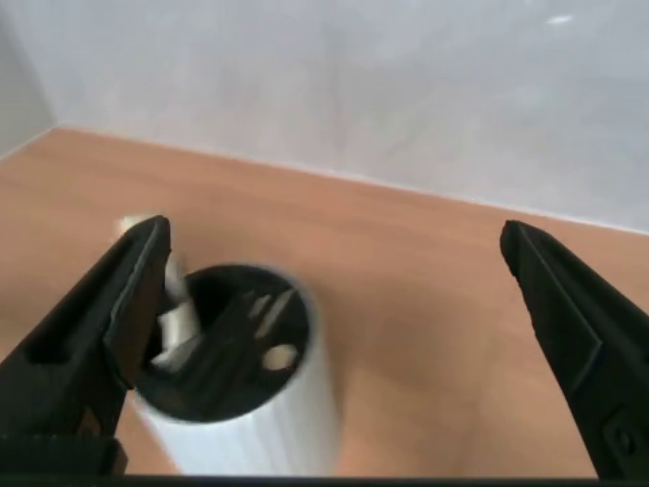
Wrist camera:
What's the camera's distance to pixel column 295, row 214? 78.3 cm
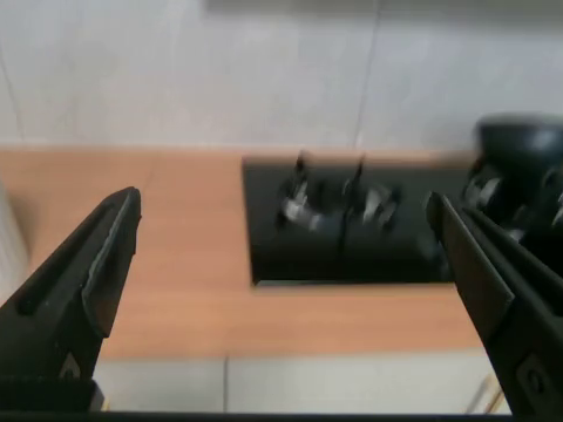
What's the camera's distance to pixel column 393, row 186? 79.6 cm
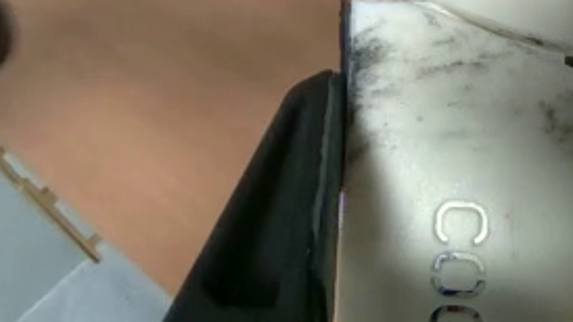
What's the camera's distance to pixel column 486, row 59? 11.2 cm
